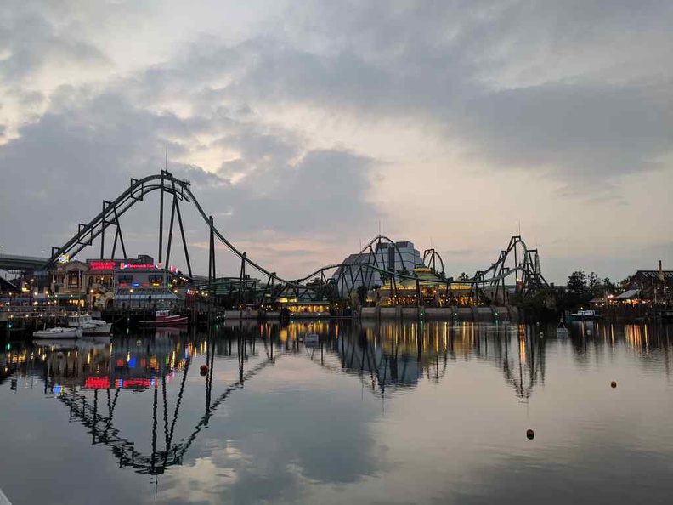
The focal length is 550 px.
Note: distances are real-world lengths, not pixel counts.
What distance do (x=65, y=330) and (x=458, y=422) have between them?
1894 inches

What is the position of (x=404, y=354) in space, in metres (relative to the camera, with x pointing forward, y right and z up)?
(42.81, 5.28, -8.01)

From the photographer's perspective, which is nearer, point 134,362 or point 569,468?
point 569,468

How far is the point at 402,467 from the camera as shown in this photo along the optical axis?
554 inches

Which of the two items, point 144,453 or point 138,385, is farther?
point 138,385

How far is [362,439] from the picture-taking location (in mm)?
16891

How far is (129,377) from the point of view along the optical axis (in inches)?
1185

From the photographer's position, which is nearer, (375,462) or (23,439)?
(375,462)

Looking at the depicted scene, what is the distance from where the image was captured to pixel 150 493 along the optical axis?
12.5 metres

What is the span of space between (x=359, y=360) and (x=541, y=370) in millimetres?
12536

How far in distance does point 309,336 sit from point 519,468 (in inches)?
1614

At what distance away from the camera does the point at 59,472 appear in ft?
45.6

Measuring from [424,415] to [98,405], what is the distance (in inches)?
516

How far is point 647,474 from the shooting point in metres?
13.2

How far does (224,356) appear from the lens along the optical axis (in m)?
42.1

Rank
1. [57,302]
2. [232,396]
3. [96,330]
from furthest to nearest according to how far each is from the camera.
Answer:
[57,302] > [96,330] > [232,396]

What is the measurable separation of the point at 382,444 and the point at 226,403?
8.91 metres

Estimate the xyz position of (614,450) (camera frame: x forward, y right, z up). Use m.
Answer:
(15.41, 7.83, -5.56)

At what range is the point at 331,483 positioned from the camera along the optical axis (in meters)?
13.0

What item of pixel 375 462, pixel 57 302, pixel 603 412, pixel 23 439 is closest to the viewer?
pixel 375 462

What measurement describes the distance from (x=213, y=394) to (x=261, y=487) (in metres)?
13.0

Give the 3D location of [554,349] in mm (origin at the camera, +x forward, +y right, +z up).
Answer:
(46125, 18362, -8197)

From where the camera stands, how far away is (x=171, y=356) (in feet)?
133
